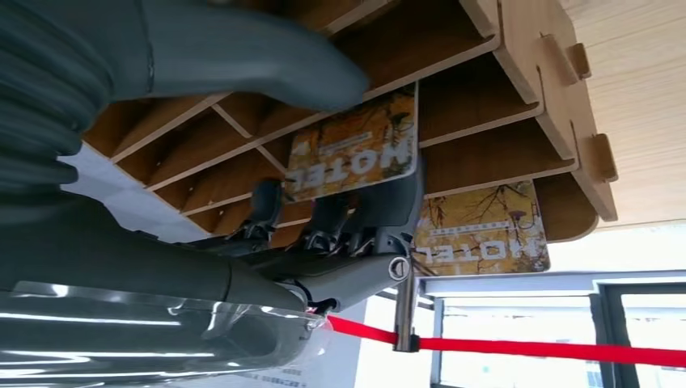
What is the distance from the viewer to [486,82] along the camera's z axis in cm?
15.6

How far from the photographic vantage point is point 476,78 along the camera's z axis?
0.527 feet

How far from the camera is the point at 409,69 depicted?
13.5 cm

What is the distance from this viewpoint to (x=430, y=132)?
15.7 cm

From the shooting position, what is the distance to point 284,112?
0.571 ft

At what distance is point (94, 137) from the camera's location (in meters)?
0.217

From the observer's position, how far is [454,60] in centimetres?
12.6

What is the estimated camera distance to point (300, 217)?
21.6 cm
